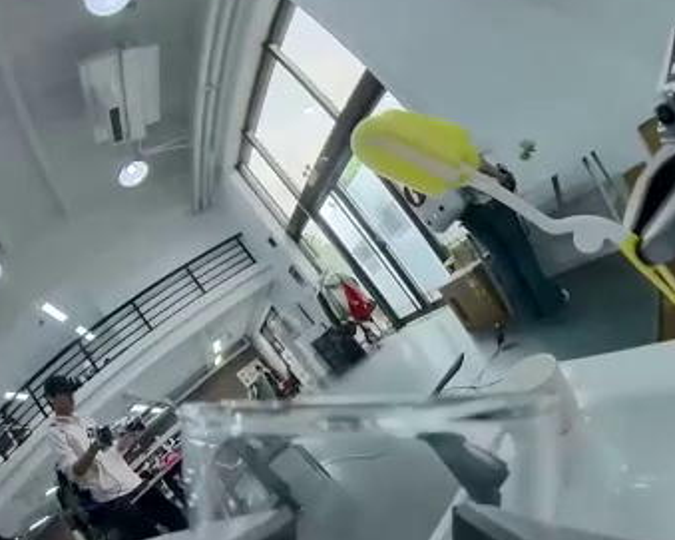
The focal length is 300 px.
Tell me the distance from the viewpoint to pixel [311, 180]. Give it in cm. 441.2 cm
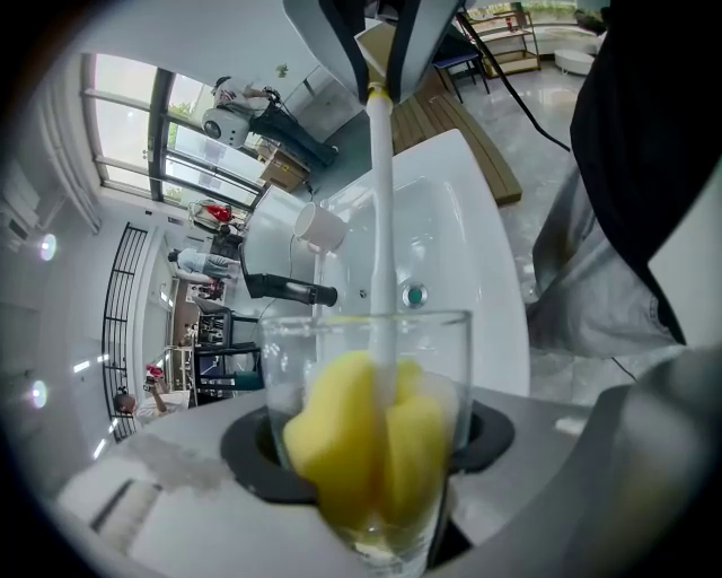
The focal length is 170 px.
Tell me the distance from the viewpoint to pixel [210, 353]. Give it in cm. 118.7 cm
